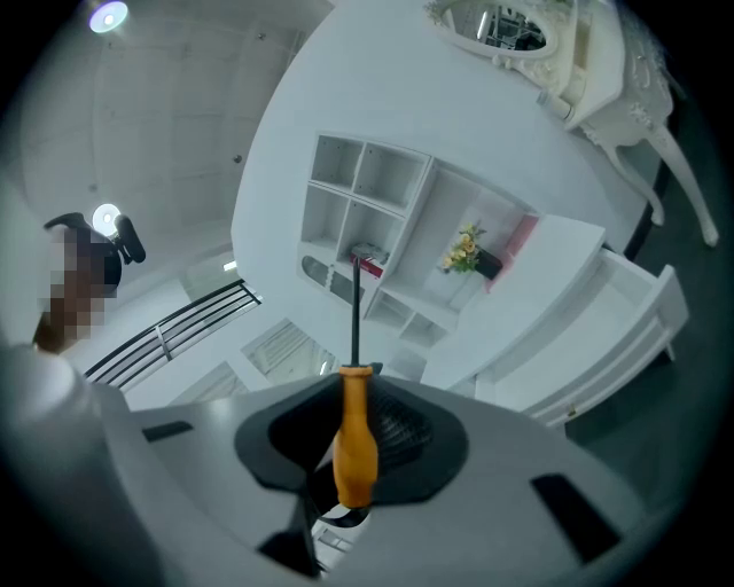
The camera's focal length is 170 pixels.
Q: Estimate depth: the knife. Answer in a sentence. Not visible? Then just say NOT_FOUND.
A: NOT_FOUND
Q: Which of the two, the screwdriver or pixel x=345, y=167, is further from the camera? Answer in a sentence. Not visible? Then just say NOT_FOUND.
A: Checking the screwdriver against pixel x=345, y=167, the farther from the camera turns out to be pixel x=345, y=167.
Q: In this image, is pixel x=229, y=203 over 21 feet away from the camera? Answer yes or no.
A: No
